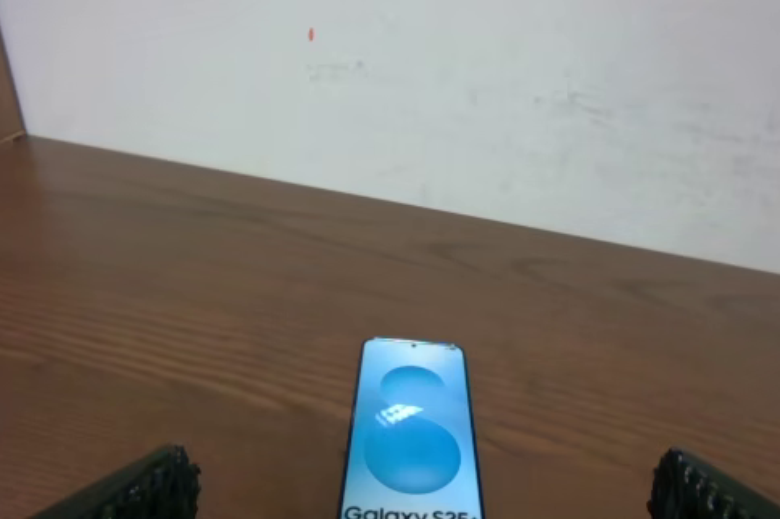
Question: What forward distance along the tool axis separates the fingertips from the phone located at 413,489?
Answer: That'd be 13.3 cm.

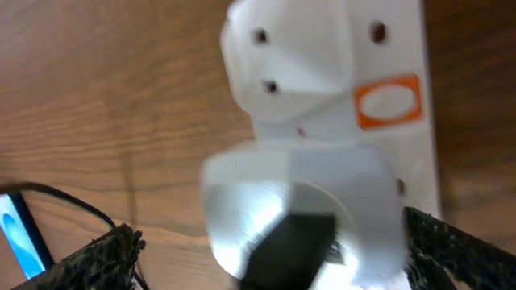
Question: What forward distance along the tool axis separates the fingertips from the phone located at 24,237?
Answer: That'd be 15.3 cm.

